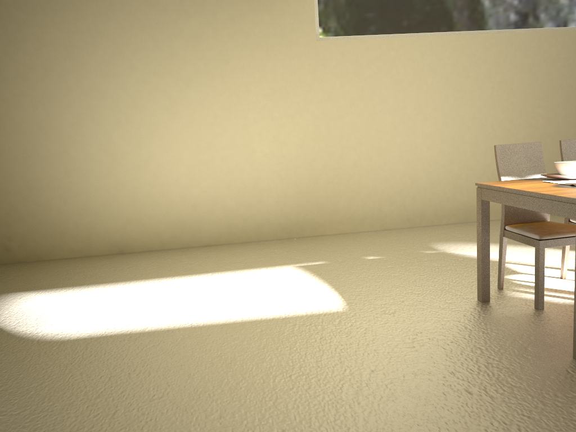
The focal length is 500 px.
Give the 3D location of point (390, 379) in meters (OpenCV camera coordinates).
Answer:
(0.48, 0.77, 2.35)

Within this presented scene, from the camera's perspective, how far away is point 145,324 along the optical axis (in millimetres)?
3308

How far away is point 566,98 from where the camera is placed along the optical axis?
19.8ft

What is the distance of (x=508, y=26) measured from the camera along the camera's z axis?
5920 millimetres

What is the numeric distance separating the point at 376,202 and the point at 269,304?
2.75 meters

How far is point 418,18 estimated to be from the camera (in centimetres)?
577

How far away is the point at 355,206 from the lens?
5868 mm

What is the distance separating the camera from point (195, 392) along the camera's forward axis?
2352mm

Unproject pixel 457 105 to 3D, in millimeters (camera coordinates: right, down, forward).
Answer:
(1984, -1297, 5854)

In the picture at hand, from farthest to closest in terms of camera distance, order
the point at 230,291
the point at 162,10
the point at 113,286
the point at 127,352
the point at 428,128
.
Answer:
the point at 428,128 → the point at 162,10 → the point at 113,286 → the point at 230,291 → the point at 127,352

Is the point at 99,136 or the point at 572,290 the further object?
the point at 99,136

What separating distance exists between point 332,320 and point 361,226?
2878 mm

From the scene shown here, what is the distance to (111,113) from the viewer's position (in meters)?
5.36

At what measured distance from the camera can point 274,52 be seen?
5.50 m

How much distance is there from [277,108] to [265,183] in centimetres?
85

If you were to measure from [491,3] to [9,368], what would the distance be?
6.01 m

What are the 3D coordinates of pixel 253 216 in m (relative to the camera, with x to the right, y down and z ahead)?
(-0.40, 0.01, 5.73)

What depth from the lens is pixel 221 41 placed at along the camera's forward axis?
17.7 ft

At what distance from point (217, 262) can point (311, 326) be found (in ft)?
6.63

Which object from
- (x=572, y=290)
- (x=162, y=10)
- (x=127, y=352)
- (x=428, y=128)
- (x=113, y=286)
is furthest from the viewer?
(x=428, y=128)

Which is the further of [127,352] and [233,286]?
[233,286]

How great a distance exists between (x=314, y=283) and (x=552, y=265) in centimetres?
195

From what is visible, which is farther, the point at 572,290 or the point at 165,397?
the point at 572,290
